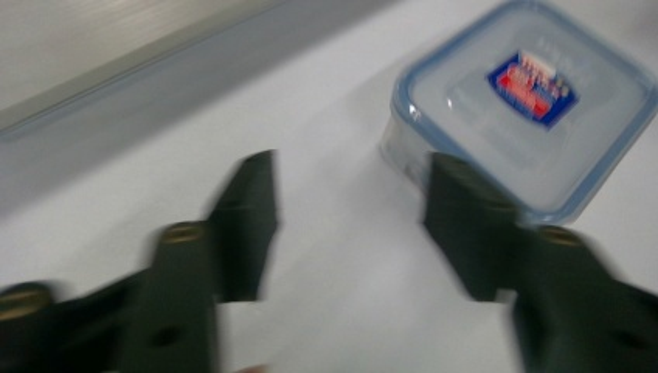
The container at (523,106) sits 148 millimetres from the camera.
Relative to the camera, the spot at (241,325) sits at a depth of 144 millimetres.
In this photo, of the spot at (384,27) and the spot at (404,89), the more distant one is the spot at (384,27).
The camera is separated from the spot at (154,86) by 190 millimetres.
Measured from the camera, the closer of the spot at (348,185) and the spot at (340,89) is the spot at (348,185).
The depth of the spot at (598,48) is 173 millimetres.
